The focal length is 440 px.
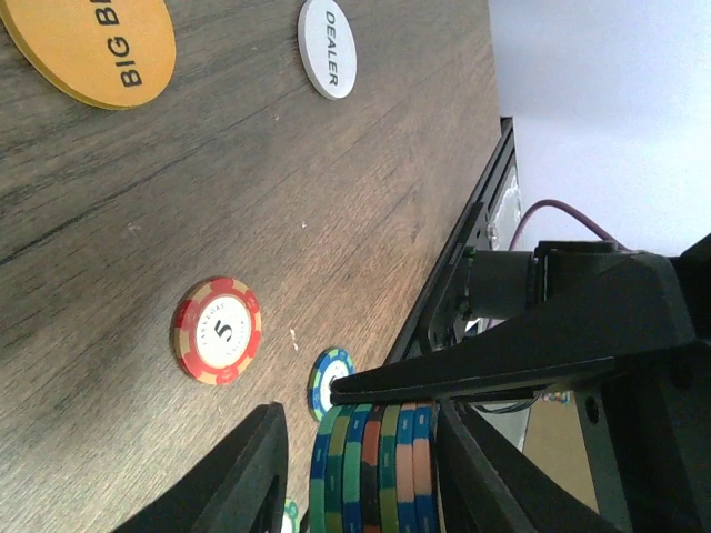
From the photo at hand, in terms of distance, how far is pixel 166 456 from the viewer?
14.7cm

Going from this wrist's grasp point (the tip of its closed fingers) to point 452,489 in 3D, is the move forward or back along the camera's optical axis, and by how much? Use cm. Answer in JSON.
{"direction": "back", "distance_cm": 3.7}

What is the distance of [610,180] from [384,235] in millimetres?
474

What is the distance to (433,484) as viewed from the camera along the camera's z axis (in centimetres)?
6.7

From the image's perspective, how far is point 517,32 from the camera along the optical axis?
0.531m

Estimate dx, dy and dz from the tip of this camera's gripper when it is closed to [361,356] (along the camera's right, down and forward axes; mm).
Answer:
(0, 18, 169)

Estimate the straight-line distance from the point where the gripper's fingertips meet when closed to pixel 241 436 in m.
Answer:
0.030

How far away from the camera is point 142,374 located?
0.454ft

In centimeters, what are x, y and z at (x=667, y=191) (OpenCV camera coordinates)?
(41.6, -10.7, 58.3)

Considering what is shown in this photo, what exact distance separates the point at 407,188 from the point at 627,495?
23.7 cm

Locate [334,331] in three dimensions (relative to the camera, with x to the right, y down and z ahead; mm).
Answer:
(-14, 33, 236)

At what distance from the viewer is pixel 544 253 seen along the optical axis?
1.182 feet

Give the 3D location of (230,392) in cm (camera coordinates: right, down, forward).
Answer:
(-5.1, 4.8, 17.2)

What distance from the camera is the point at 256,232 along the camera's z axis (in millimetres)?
181

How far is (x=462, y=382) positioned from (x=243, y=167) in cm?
12.4

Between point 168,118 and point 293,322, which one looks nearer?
point 168,118

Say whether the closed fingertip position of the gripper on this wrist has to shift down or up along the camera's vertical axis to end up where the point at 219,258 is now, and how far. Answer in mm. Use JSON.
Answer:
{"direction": "up", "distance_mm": 39}

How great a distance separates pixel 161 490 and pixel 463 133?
387 mm

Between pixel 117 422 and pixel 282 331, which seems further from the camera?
pixel 282 331

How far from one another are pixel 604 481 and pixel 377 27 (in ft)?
0.850

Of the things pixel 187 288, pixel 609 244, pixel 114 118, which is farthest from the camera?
pixel 609 244

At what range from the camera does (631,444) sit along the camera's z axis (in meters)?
0.111

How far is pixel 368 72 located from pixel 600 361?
223 mm

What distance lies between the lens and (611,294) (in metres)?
0.087

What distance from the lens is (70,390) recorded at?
0.119 metres

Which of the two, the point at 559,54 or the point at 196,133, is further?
the point at 559,54

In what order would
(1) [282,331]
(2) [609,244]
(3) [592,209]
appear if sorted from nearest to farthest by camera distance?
(1) [282,331], (2) [609,244], (3) [592,209]
